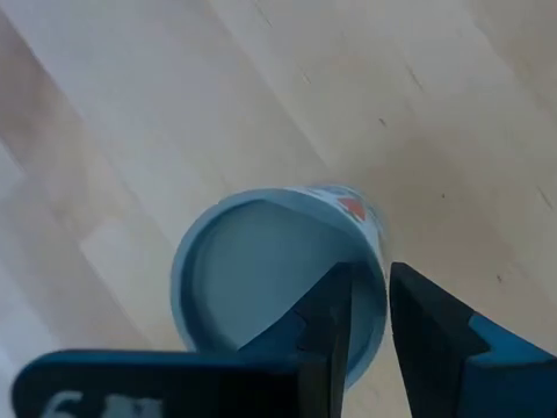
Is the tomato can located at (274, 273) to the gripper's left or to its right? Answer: left
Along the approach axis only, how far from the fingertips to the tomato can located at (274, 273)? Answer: 0.3 inches
